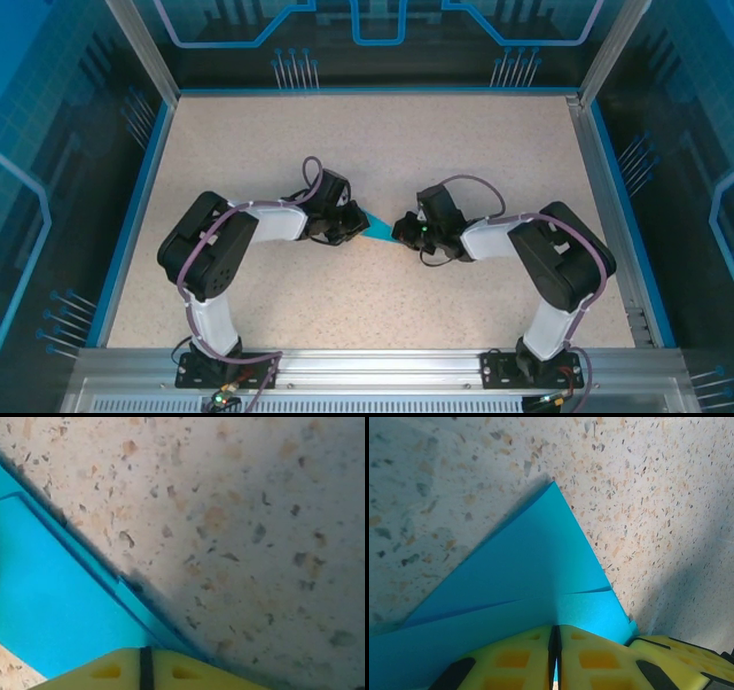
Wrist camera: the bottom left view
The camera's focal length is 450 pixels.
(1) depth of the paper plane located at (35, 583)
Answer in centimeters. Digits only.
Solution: 12.0
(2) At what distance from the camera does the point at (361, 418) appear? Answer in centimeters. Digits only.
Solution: 6.5
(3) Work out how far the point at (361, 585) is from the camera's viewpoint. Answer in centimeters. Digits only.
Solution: 7.0
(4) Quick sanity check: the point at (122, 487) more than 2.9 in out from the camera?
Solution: yes
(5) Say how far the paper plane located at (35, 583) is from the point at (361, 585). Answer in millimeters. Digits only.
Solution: 82
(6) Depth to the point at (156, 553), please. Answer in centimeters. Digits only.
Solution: 9.3
